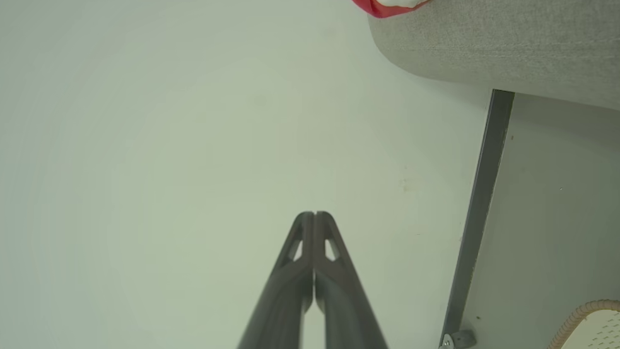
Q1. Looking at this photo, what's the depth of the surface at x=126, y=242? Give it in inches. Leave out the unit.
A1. 24.8

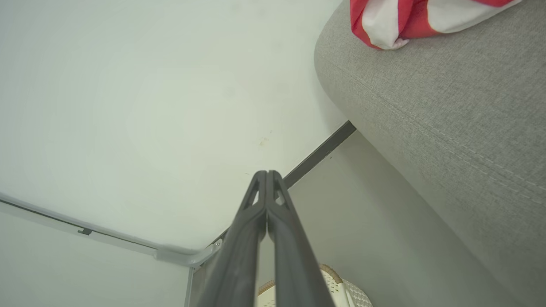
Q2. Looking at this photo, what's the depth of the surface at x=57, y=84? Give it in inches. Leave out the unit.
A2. 19.4

